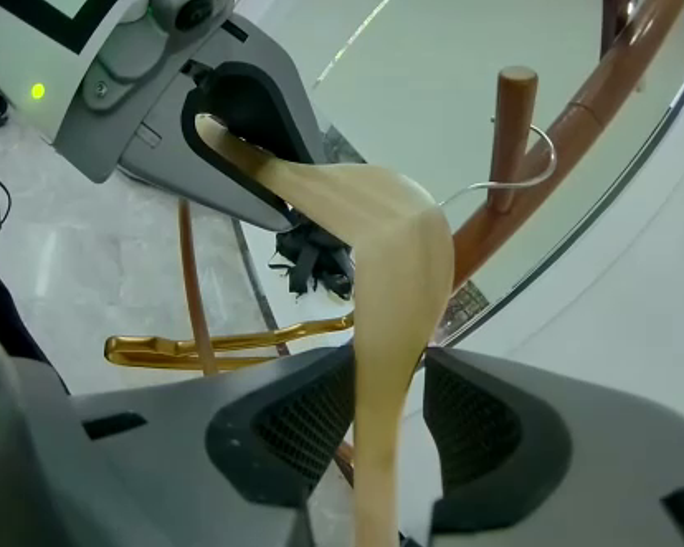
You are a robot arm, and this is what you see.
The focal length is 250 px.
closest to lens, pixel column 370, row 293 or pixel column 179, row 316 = pixel column 370, row 293
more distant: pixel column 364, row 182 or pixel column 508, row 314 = pixel column 508, row 314
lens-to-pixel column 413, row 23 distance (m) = 0.952
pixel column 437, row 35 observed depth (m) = 0.866
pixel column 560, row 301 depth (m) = 0.497
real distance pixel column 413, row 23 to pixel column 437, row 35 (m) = 0.232
